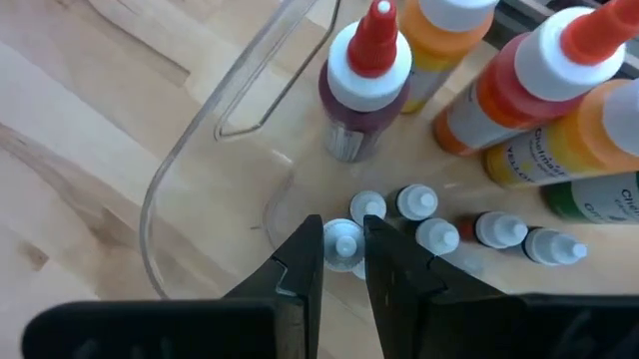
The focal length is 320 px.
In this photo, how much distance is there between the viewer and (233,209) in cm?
20.1

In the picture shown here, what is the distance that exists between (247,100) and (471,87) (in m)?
0.133

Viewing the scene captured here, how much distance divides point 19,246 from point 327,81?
22.4 centimetres

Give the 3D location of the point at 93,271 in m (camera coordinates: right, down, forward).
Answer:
(-0.139, 0.057, 0.198)

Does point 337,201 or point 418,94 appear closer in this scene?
point 418,94

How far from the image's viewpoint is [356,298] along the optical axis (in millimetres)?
191

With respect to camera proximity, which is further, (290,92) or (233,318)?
(290,92)

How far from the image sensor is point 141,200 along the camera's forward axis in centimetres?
20.4

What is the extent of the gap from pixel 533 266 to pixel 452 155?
0.267 ft

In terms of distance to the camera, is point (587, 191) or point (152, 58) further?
point (152, 58)

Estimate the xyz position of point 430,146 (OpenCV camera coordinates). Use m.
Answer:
(0.071, -0.021, 0.204)

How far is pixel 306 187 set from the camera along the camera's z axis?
202 millimetres

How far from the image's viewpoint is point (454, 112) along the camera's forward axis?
0.174m

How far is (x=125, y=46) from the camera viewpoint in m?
0.219

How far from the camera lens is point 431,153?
20.3cm

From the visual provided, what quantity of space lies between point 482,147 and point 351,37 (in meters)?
0.109

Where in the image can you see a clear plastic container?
(191, 150)

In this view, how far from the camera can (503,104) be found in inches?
5.17
